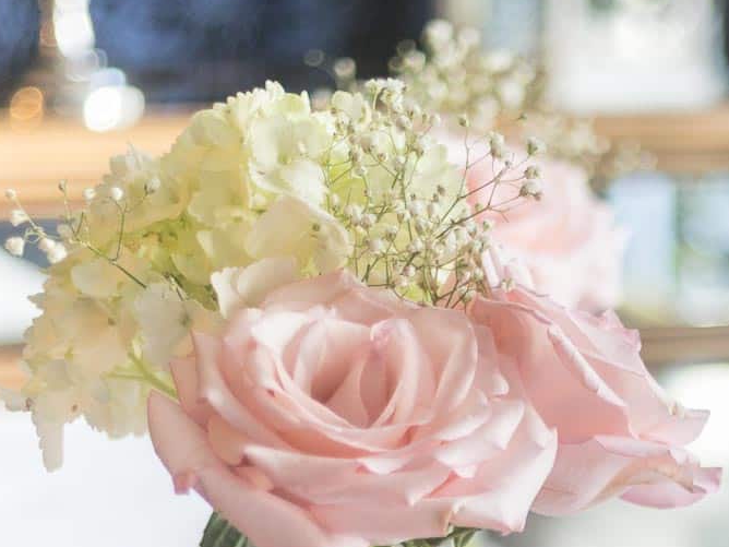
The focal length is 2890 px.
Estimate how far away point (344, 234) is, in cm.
90.1
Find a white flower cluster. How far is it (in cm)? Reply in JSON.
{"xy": [230, 227], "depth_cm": 91.0}
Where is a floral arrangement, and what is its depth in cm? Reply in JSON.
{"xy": [339, 341], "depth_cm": 87.5}
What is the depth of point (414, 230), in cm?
91.0
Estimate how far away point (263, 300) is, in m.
0.894
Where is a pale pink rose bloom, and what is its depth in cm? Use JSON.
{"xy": [350, 424], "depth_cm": 86.9}
